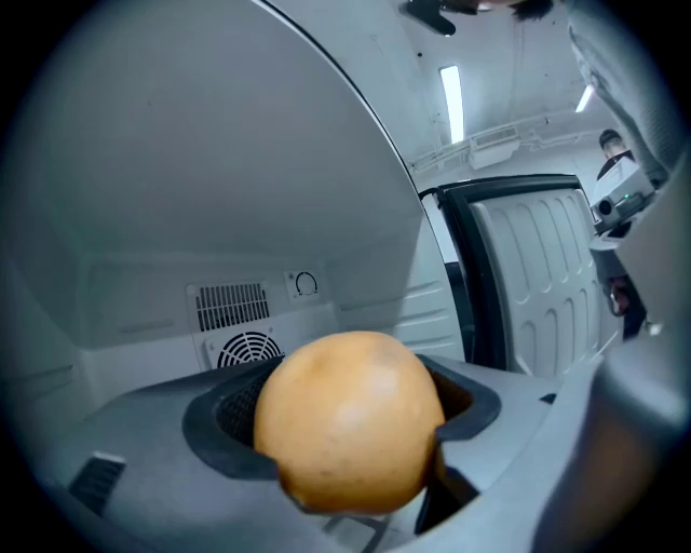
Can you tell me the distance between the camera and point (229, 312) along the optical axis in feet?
0.54

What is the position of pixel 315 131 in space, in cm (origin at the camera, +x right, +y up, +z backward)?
(-1.7, 8.2, -7.2)

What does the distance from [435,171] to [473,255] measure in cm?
352.9

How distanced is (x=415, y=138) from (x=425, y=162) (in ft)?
1.78

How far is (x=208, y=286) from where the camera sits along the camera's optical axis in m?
0.15

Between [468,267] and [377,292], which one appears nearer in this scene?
[468,267]

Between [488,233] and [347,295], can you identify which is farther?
[347,295]

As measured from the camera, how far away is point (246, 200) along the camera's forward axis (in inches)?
4.16

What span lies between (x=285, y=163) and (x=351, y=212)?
9.4cm

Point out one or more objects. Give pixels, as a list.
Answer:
- orange (349, 433)

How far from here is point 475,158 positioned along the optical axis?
1946mm

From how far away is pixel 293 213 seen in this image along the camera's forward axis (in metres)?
0.14

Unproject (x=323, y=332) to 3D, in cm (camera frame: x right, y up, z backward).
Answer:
(-4.0, -9.5, -27.3)

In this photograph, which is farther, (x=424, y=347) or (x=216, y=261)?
(x=424, y=347)

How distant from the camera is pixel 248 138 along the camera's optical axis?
0.203ft

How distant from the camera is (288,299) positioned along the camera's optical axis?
239 mm

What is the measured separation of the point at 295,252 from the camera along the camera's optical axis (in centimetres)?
23.8

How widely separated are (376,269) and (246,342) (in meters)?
0.21
